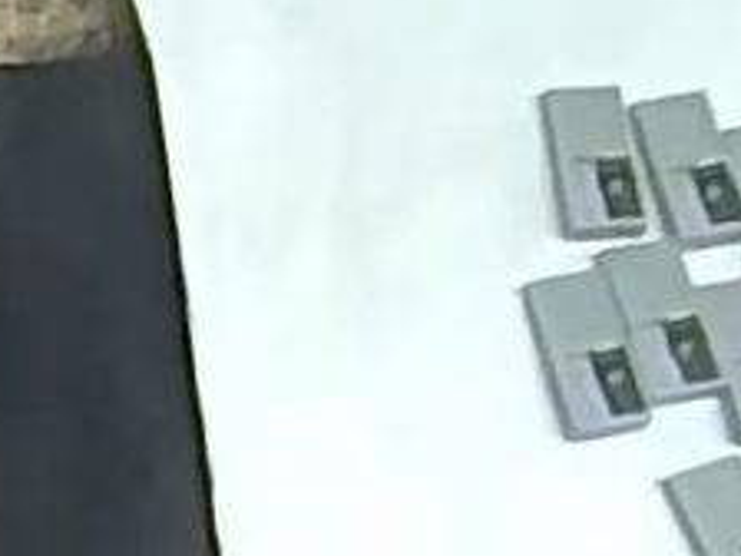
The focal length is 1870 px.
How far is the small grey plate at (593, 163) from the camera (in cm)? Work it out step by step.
Edges: (581, 87), (606, 238)
Real size ≈ 2.5 cm
Size in the image = √((606 - 581)² + (238 - 87)²) = 153 px
Distance = focal length · real size / size in the image = 1870 · 2.5 / 153 = 30.6 cm
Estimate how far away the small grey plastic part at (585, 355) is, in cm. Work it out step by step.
Edges: (561, 274), (608, 435)
Real size ≈ 2.7 cm
Size in the image = √((608 - 561)² + (435 - 274)²) = 168 px
Distance = focal length · real size / size in the image = 1870 · 2.7 / 168 = 30.1 cm
